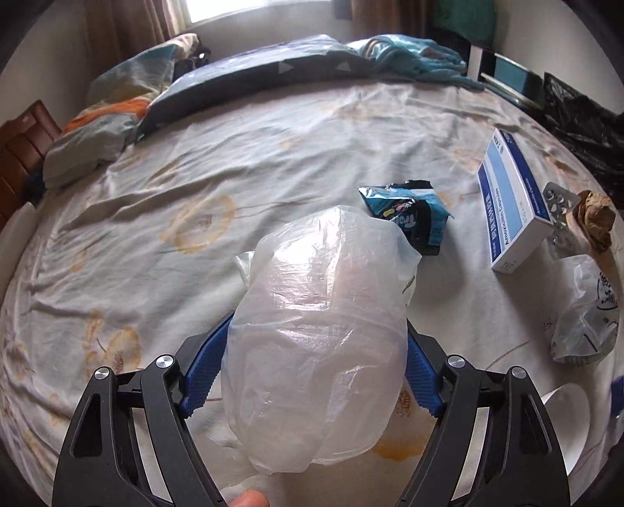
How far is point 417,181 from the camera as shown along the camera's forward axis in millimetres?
214

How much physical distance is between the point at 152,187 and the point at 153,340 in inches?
10.45

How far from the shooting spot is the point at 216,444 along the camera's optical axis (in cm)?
11.1

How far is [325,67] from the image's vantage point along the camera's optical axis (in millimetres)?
467

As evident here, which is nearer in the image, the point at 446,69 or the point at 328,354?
the point at 328,354

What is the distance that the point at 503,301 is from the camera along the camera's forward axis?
0.456ft

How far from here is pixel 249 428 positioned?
72 mm

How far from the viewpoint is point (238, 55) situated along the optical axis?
0.653 meters

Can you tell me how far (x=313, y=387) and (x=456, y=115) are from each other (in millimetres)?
474

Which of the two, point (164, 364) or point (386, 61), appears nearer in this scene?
point (164, 364)

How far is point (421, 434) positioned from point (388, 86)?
0.588m

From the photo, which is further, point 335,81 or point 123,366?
point 335,81

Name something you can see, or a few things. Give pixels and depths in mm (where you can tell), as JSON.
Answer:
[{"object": "puffy clear plastic bag", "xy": [316, 324]}, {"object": "blue snack wrapper", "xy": [406, 215], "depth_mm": 159}]

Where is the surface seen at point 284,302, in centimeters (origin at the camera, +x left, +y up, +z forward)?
(1.0, -1.8, 9.2)

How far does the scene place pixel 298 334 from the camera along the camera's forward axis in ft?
0.272

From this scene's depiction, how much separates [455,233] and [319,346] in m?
0.168

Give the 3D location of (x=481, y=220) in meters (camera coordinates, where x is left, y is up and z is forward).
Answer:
(-0.164, 0.033, 0.185)

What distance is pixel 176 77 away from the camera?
74.3cm
